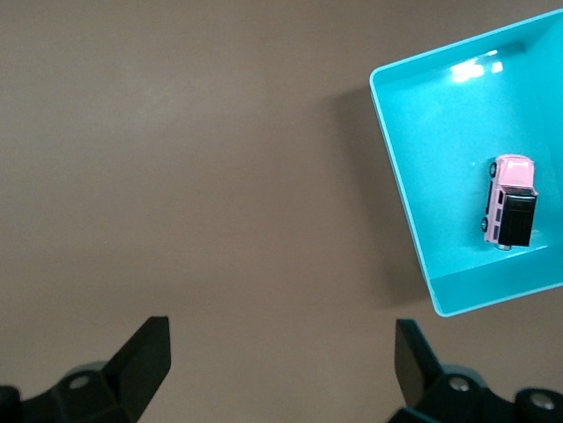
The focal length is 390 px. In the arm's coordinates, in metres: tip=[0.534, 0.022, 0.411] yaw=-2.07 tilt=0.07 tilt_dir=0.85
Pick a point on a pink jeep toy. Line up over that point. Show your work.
Pink jeep toy: pixel (506, 225)
Where the gripper would land: (322, 199)
Error right in the image ≈ 0.250 m
Error up in the image ≈ -0.030 m
Image right, in the arm's axes = (cos(yaw), sin(yaw)) = (cos(-2.07), sin(-2.07)) = (-0.479, -0.878)
Image up, in the arm's axes = (-sin(yaw), cos(yaw)) = (0.878, -0.479)
Move = error right × image right + error up × image up = 0.250 × (-0.479, -0.878) + (-0.030) × (0.878, -0.479) = (-0.146, -0.205) m
Goal = tip + move = (0.534, 0.022) + (-0.146, -0.205) = (0.388, -0.183) m
Distance to move = √((-0.146)² + (-0.205)²) = 0.252 m
Lined up before moving (within 0.02 m)? 0.252 ≥ 0.02, so no
